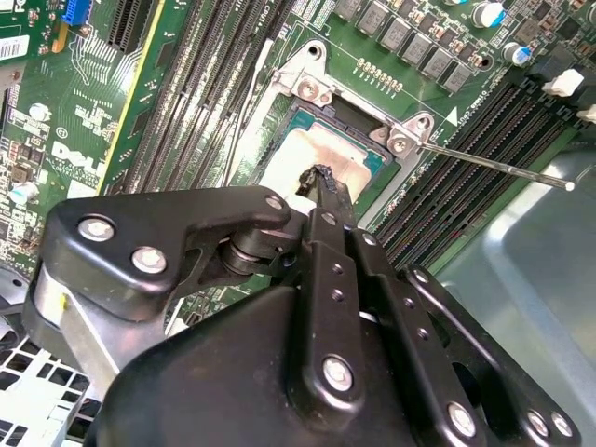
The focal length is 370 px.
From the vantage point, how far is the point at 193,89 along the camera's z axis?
0.508ft

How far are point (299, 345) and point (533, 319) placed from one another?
0.12m

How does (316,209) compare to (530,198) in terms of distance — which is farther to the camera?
(530,198)

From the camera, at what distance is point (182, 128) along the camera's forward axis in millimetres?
163

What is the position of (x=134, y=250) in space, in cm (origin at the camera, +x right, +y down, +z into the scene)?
(-3.2, 0.6, 7.1)

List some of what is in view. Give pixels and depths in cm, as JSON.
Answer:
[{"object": "thin metal lever", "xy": [494, 164], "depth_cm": 12.2}]

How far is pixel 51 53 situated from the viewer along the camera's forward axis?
0.15 metres

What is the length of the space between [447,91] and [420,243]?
0.252 feet

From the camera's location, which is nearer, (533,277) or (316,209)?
(316,209)

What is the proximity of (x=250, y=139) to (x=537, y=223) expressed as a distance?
0.14 metres

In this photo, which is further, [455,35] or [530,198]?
[530,198]

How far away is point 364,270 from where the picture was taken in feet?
0.36

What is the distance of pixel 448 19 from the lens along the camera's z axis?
0.14m

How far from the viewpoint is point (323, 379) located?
0.06 m

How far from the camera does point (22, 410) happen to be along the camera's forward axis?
0.22m

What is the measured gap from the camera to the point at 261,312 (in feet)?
0.26

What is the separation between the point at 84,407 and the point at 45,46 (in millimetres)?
199

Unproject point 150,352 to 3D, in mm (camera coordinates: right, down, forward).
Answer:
(-24, 22, 60)
